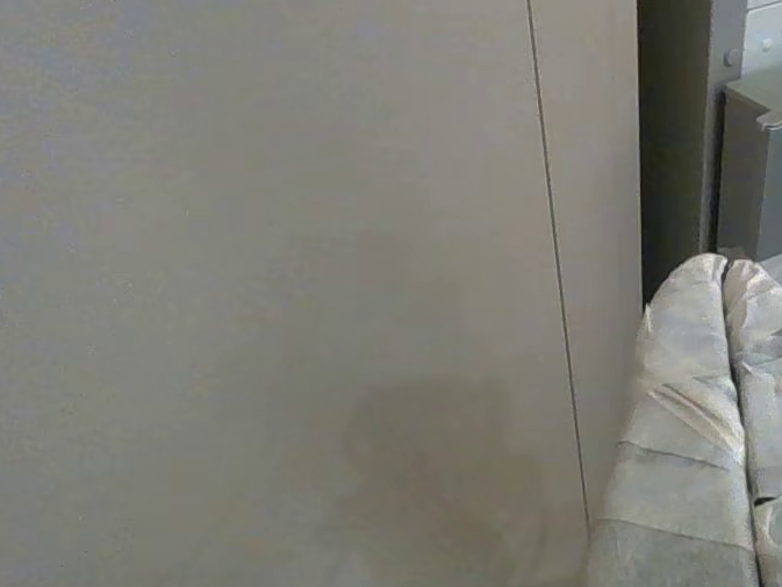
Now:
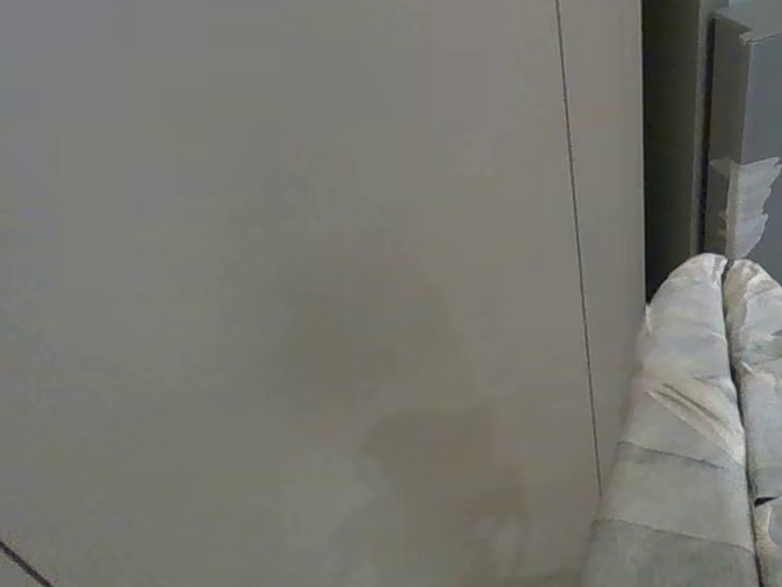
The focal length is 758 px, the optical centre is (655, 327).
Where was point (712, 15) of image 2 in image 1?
[723, 88]
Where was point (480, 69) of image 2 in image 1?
[440, 166]
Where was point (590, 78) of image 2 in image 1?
[577, 165]
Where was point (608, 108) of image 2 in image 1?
[598, 197]
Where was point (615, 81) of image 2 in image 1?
[606, 167]
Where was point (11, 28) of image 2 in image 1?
out of view
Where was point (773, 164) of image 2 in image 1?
out of view
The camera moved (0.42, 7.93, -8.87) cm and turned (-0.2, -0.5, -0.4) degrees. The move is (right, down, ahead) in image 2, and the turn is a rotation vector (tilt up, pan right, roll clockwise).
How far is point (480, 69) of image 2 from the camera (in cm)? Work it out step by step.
In image 1: (440, 166)
Lens distortion: small
With the camera's turn undone = (440, 166) rotated by (0.2, 0.5, 0.4) degrees = (448, 162)
Shift in y = 162 - 69 = 93 px
Pixels from centre = 162 - 327 = -165 px
Depth = (focal length · move down - pixels from centre · move ahead) / shift = (758 · 7.93 - (-165) · (-8.87)) / 93 = (6010.94 - 1463.55) / 93 = 4547.39 / 93 = 48.9 cm
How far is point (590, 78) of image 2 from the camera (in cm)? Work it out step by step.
In image 1: (577, 165)
Lens distortion: small
With the camera's turn undone = (577, 165) rotated by (0.2, 0.5, 0.4) degrees = (585, 162)
Shift in y = 162 - 78 = 84 px
Pixels from centre = 162 - 327 = -165 px
Depth = (focal length · move down - pixels from centre · move ahead) / shift = (758 · 7.93 - (-165) · (-8.87)) / 84 = (6010.94 - 1463.55) / 84 = 4547.39 / 84 = 54.1 cm
